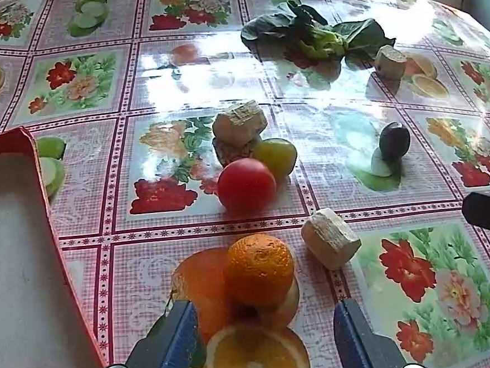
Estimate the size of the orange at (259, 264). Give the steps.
True span ≈ 3.4 cm
Edge pixels: (259, 233), (259, 308)
Span in the image = 308 − 233 = 75 px
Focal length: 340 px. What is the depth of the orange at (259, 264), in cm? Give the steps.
Distance from the camera = focal length × true span / span in the image = 340 × 3.4 / 75 = 15.4 cm
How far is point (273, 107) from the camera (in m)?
0.270
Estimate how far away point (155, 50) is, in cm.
30.7
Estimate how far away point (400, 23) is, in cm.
40.3
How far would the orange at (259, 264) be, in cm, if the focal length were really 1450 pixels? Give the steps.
Distance from the camera = focal length × true span / span in the image = 1450 × 3.4 / 75 = 65.7 cm
